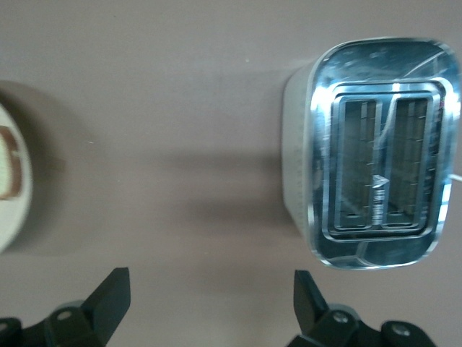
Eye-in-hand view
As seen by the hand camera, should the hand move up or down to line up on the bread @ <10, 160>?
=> The answer is up.
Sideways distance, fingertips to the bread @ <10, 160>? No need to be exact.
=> Should be 13 inches to the left.
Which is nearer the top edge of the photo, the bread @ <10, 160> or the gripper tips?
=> The bread @ <10, 160> is closer to the top edge than the gripper tips.
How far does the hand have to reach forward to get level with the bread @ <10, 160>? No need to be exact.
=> Roughly 11 inches ahead of the tips.
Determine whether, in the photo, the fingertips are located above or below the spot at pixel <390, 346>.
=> In the photo, the fingertips are above the spot at pixel <390, 346>.
